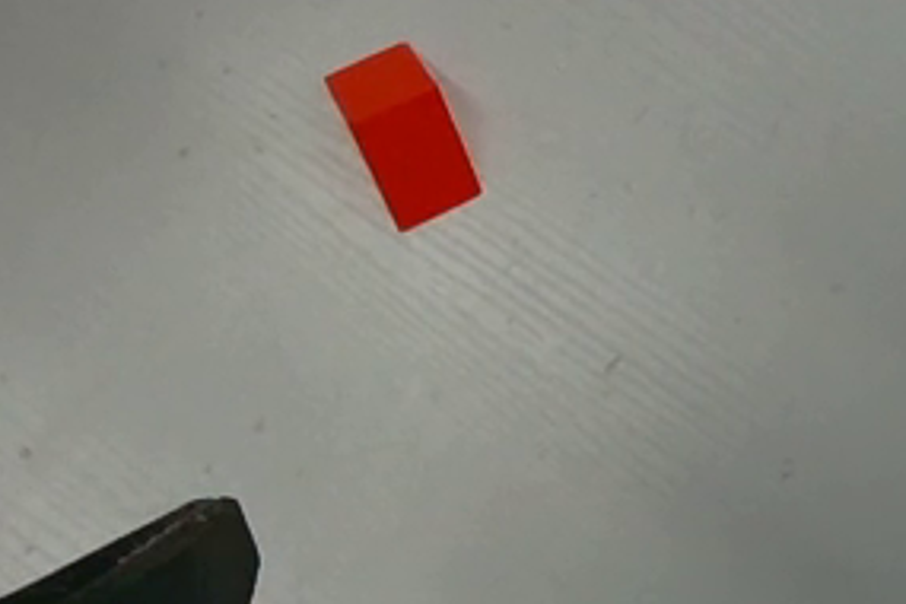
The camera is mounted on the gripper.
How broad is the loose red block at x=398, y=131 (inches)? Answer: 1.0 inches
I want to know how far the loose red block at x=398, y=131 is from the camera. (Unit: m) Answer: 0.319 metres
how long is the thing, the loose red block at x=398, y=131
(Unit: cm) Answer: 4.6 centimetres
